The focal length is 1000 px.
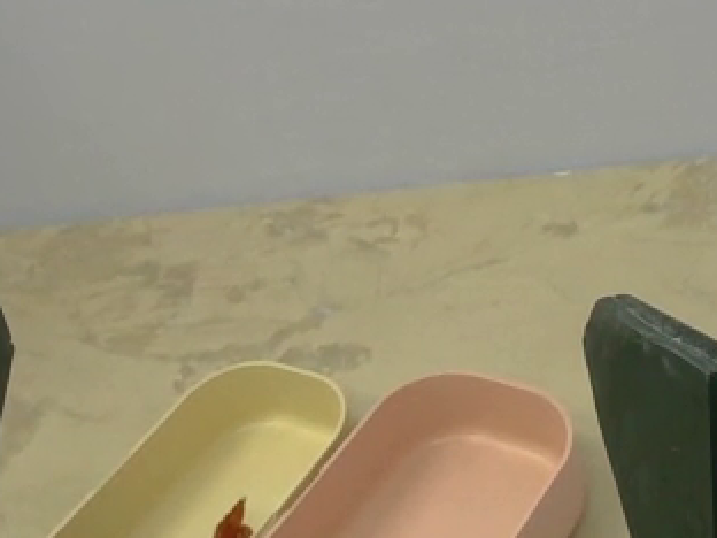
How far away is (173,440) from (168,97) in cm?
31.7

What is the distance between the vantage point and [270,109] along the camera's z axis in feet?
2.404

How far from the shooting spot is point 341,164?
2.444 feet

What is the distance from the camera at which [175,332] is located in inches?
26.27

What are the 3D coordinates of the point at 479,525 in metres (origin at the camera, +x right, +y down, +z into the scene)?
(0.053, 0.114, 0.465)

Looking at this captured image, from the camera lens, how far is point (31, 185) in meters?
0.847

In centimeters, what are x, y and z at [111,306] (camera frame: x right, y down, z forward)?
(-17.9, 2.7, 71.7)

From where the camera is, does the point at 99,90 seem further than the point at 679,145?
Yes

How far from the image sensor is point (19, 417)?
2.103ft

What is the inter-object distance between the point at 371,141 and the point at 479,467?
0.304 meters

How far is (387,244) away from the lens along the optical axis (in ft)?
2.239

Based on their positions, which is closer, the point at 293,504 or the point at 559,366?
the point at 293,504

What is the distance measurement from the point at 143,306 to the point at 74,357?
0.061 meters

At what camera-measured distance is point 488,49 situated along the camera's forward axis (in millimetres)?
659

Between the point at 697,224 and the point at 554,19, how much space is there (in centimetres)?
15.5

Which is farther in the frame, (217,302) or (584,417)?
(217,302)

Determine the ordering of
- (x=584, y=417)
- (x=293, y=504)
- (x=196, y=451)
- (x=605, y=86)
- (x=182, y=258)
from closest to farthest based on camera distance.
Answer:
1. (x=293, y=504)
2. (x=584, y=417)
3. (x=196, y=451)
4. (x=605, y=86)
5. (x=182, y=258)

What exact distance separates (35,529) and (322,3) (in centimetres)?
37.7

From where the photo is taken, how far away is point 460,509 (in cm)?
47.6

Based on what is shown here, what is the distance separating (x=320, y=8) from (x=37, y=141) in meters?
0.290

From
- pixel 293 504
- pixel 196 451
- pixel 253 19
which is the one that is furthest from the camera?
pixel 253 19

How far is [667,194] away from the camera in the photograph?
0.638 meters

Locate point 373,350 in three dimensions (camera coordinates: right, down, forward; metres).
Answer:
(0.008, 0.047, 0.594)
